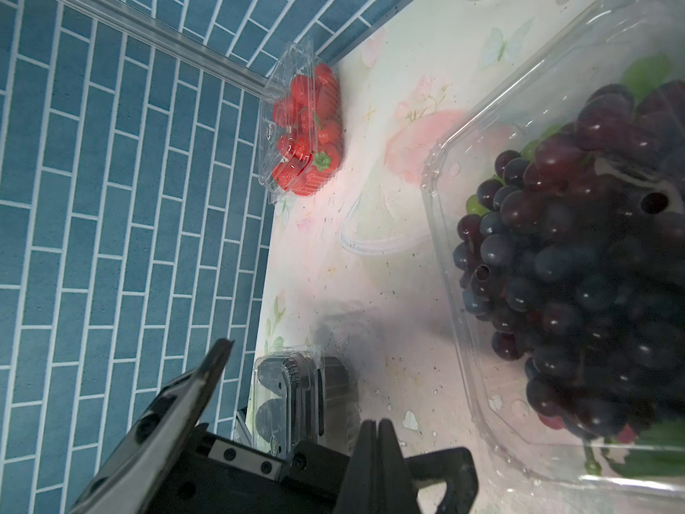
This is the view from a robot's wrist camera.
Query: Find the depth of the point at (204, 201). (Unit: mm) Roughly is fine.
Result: around 665 millimeters
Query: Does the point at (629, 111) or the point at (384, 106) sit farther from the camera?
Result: the point at (384, 106)
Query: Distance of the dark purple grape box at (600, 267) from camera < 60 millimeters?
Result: no
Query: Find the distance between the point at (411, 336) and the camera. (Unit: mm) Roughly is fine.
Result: around 301 millimeters
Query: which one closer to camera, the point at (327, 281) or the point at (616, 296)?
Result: the point at (616, 296)
